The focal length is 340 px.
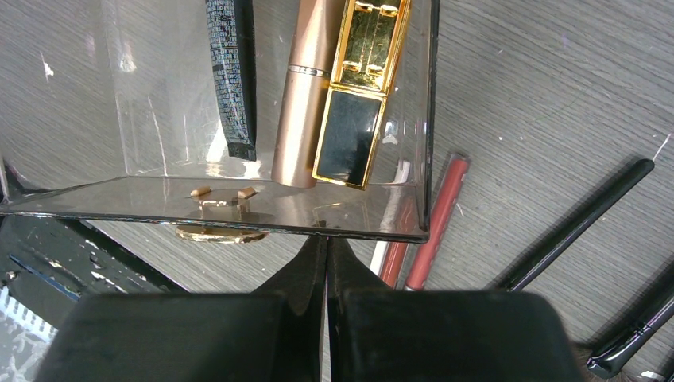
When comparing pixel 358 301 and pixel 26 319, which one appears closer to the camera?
pixel 358 301

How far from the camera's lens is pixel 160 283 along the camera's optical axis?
293mm

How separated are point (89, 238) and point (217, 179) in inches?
5.62

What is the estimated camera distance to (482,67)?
0.21m

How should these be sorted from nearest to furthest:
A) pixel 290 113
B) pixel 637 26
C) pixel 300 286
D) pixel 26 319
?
pixel 300 286 → pixel 290 113 → pixel 637 26 → pixel 26 319

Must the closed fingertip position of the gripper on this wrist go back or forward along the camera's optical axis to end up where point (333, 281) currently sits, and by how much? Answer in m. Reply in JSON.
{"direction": "back", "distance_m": 0.060}

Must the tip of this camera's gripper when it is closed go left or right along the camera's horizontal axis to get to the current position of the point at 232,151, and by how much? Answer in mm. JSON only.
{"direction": "left", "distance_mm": 43}

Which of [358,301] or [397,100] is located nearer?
[358,301]

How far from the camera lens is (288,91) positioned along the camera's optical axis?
0.14m

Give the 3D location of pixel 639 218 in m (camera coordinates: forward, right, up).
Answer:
(0.203, 0.183, -0.014)

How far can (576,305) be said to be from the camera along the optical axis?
0.723 feet

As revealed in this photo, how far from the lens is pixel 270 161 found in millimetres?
249

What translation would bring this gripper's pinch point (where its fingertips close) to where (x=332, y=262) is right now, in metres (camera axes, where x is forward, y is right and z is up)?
(-0.047, 0.003, -0.002)

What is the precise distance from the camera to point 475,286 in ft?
0.76

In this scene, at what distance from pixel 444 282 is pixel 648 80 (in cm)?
16.5

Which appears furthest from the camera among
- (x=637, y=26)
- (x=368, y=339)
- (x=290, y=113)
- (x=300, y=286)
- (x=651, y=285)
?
(x=651, y=285)

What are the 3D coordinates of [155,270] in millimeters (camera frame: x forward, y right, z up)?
(291, -151, -64)

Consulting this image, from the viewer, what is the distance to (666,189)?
19.7cm

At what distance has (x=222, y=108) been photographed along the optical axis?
14.9 cm

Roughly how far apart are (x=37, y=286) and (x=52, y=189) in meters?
0.10

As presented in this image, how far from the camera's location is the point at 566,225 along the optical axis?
209 millimetres

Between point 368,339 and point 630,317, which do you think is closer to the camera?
point 368,339

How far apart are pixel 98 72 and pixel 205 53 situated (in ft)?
0.31

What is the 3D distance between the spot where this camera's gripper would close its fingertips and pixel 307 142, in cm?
4.1

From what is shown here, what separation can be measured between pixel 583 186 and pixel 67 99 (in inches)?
15.00

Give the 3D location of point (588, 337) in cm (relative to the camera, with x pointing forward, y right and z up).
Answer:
(22.2, 16.7, -9.3)

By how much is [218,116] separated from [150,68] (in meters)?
0.07
